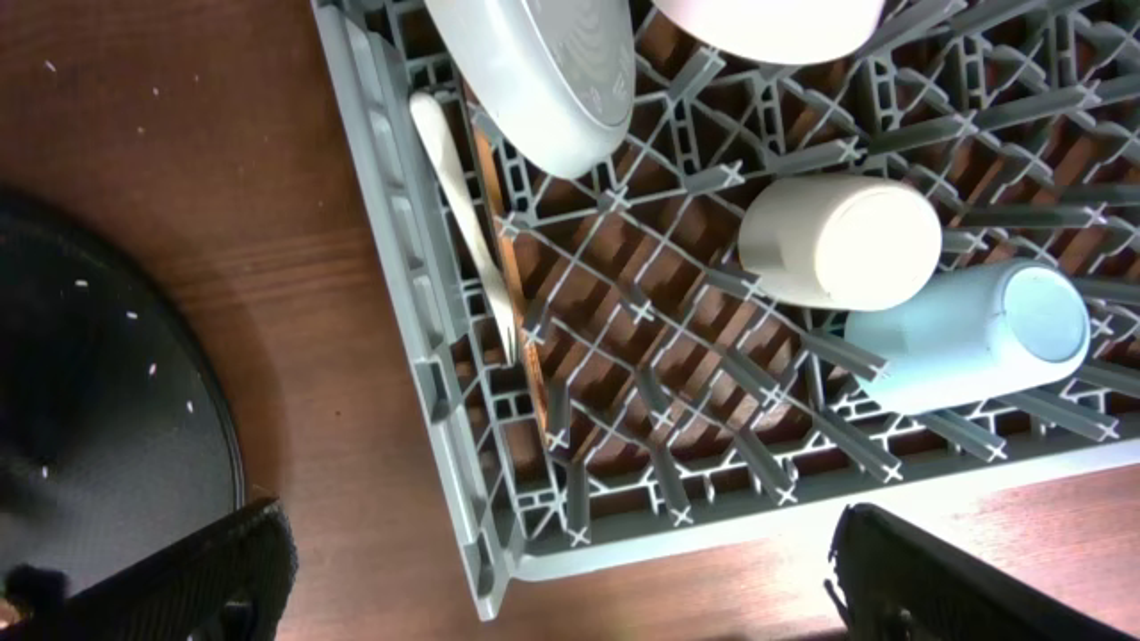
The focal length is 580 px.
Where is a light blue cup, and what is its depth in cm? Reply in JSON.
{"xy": [984, 339], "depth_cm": 25.6}
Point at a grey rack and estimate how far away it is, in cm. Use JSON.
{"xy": [1019, 91], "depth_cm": 32.9}
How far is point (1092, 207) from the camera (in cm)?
32.1
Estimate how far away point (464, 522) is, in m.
0.284
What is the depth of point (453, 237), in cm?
35.3
